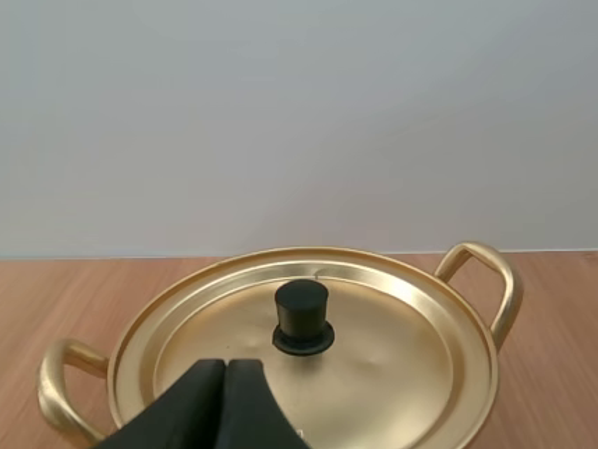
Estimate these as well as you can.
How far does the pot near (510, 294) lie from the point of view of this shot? The estimated depth of the pot near (510, 294) from the camera is 253 mm.
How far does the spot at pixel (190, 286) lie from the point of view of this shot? The estimated depth of the spot at pixel (190, 286) from the camera is 284 mm.
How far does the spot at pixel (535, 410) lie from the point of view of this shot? The estimated depth of the spot at pixel (535, 410) from the camera is 289 mm.
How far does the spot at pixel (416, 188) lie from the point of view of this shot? The estimated depth of the spot at pixel (416, 188) from the camera is 414 mm.
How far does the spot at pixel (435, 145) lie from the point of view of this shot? The estimated depth of the spot at pixel (435, 145) from the camera is 397 mm.
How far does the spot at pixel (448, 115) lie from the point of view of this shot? The estimated depth of the spot at pixel (448, 115) from the camera is 386 mm.
